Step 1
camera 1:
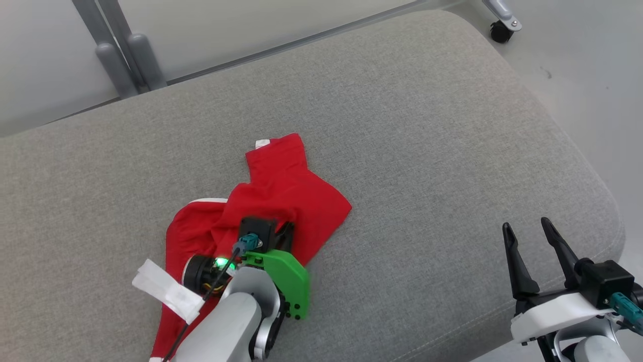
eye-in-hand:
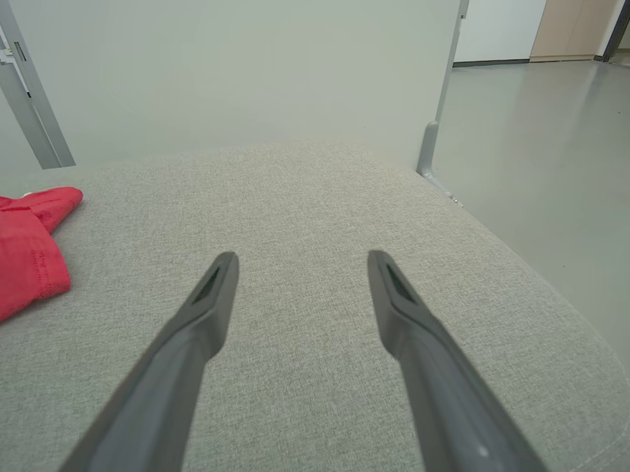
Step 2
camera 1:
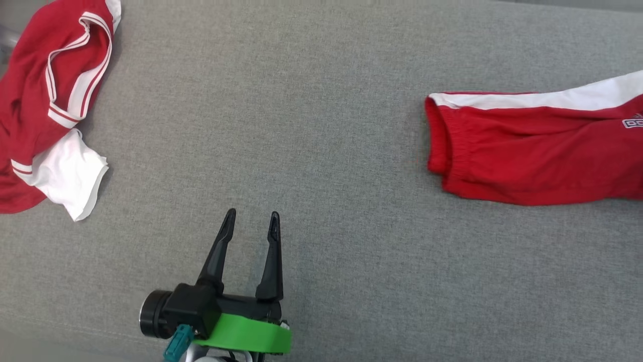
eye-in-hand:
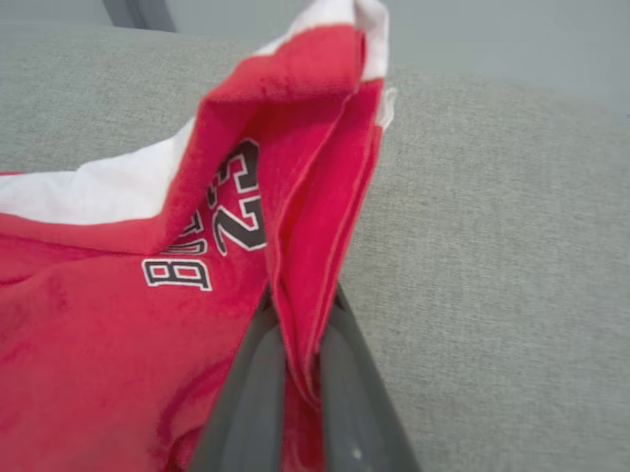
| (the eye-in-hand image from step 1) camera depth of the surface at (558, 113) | 2437 mm |
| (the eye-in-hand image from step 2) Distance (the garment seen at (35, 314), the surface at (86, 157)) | 89 mm |
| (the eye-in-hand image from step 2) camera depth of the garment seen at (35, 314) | 136 mm |
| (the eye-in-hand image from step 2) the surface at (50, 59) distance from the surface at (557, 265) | 340 mm |
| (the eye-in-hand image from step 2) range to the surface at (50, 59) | 203 mm |
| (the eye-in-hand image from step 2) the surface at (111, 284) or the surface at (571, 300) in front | The surface at (111, 284) |
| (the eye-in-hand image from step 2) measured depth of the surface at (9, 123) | 176 mm |
